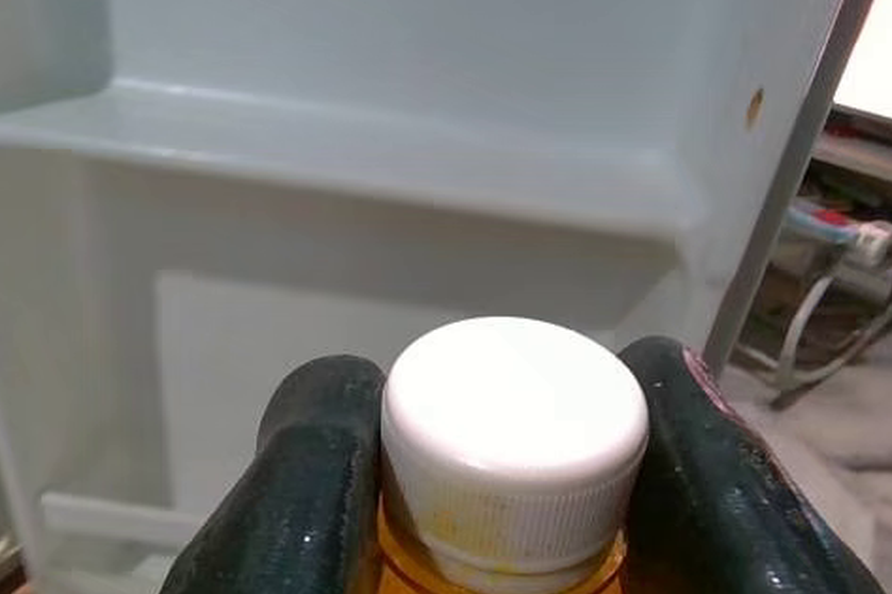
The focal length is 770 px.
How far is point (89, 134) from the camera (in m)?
0.33
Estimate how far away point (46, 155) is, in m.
0.36
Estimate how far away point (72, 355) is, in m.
0.43
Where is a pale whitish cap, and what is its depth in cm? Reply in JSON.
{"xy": [515, 421], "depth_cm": 7.4}
